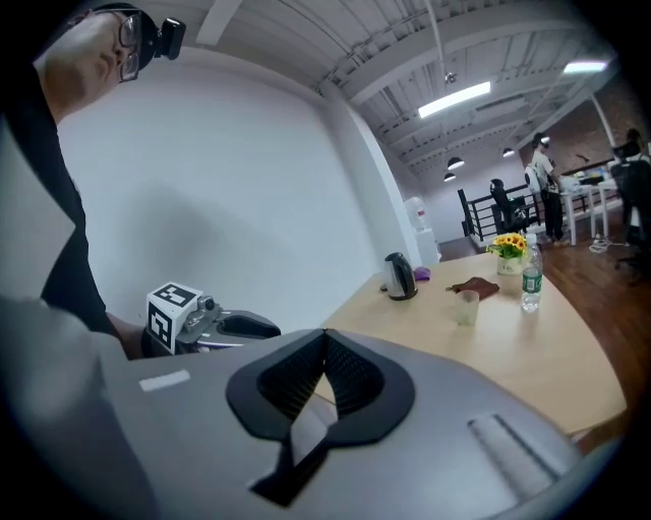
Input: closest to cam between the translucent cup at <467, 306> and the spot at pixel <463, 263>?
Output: The translucent cup at <467, 306>
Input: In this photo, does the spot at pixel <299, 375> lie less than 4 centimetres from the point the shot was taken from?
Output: No
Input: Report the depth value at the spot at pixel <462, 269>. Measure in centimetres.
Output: 68.4 centimetres
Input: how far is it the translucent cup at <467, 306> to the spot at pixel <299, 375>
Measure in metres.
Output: 0.519 metres
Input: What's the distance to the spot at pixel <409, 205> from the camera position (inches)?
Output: 72.0 inches
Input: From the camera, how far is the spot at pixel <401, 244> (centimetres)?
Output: 133.4 centimetres
